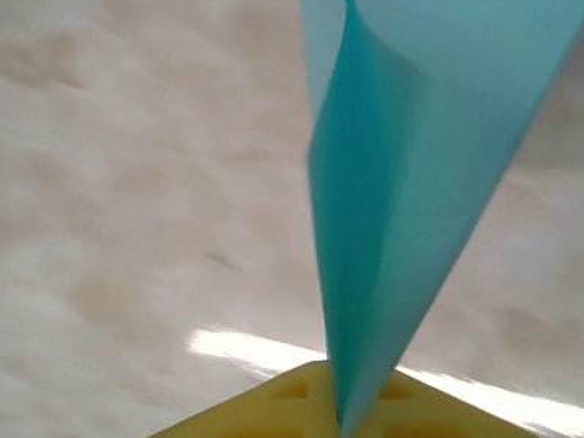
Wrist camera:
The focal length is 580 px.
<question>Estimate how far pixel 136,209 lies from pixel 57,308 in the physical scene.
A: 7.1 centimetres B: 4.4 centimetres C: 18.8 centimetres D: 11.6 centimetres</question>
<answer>A</answer>
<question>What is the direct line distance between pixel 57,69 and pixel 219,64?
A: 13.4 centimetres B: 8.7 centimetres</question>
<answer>B</answer>
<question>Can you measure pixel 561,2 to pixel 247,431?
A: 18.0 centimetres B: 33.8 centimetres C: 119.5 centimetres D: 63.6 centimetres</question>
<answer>A</answer>
